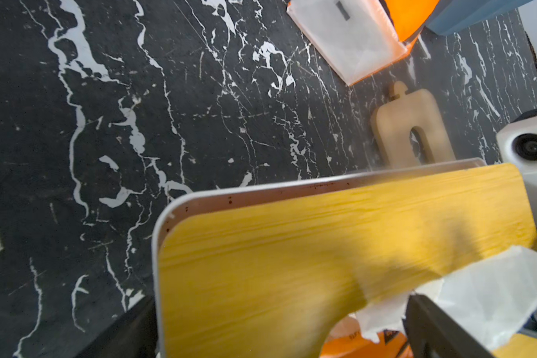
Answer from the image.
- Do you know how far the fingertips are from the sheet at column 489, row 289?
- 3.3 inches
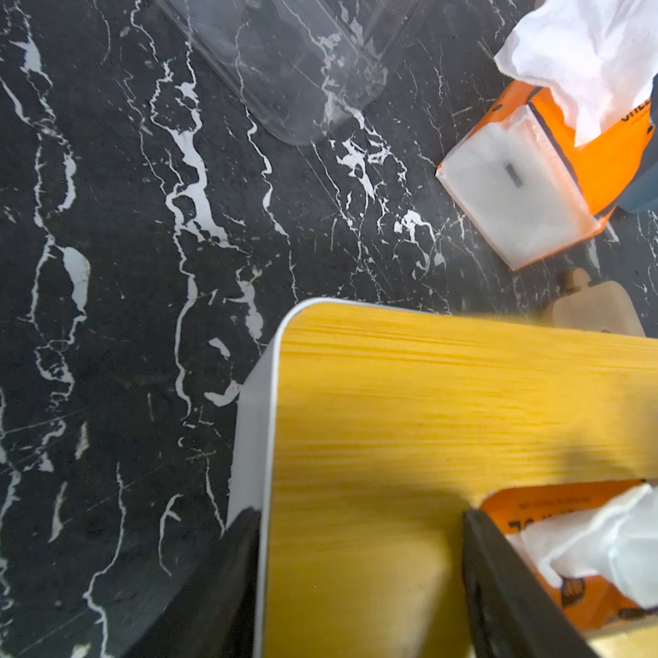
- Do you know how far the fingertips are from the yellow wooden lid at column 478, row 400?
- 1.7 inches
